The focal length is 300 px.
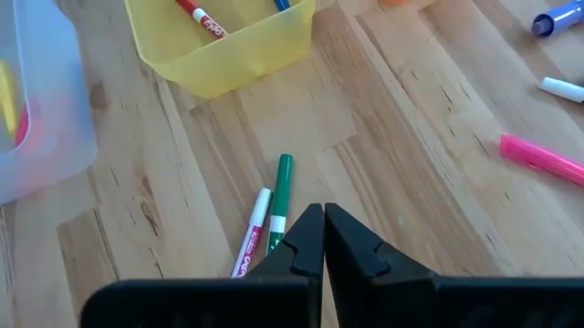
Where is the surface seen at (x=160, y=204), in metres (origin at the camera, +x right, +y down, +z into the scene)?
(-0.110, 0.032, 0.238)

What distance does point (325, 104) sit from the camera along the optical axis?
0.789 feet

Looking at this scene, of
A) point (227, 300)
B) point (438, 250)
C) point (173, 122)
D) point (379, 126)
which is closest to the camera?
point (227, 300)

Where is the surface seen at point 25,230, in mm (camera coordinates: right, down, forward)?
(-230, 55, 249)

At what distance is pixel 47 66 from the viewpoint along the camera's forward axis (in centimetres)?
23.3

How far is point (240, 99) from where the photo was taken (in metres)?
0.25

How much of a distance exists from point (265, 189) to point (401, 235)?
10.4cm

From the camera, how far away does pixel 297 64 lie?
0.25 metres

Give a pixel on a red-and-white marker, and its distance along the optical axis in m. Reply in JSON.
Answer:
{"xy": [251, 234], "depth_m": 0.214}

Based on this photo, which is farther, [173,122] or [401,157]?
[173,122]

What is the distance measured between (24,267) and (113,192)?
93mm

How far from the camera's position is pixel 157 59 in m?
0.22

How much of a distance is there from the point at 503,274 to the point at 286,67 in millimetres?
220

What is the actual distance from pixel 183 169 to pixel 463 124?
221mm

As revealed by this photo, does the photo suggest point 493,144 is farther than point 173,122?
No

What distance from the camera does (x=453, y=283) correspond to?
0.115 feet

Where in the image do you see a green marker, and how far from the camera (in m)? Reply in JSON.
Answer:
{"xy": [279, 202], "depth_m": 0.216}

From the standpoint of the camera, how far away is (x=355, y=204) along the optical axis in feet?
0.71

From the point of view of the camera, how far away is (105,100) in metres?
0.27
